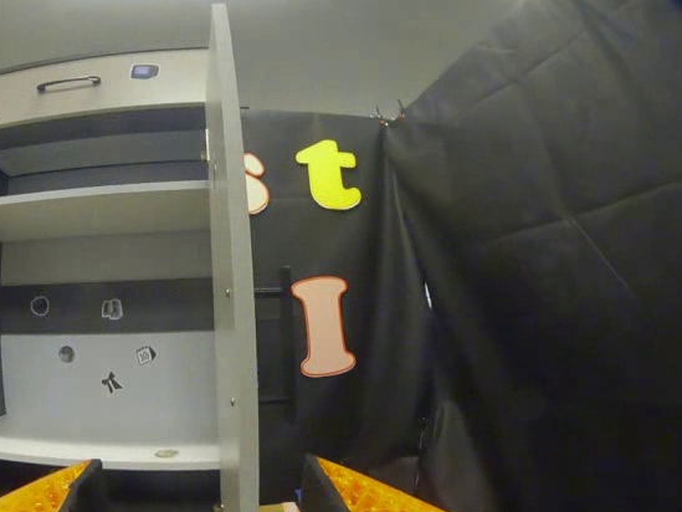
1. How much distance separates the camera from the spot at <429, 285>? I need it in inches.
47 in
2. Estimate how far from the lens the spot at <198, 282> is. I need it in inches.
32 in
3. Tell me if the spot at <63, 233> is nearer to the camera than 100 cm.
yes
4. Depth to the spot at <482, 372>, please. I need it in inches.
38 in
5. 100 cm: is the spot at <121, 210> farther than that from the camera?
no
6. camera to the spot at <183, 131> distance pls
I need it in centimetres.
68 cm
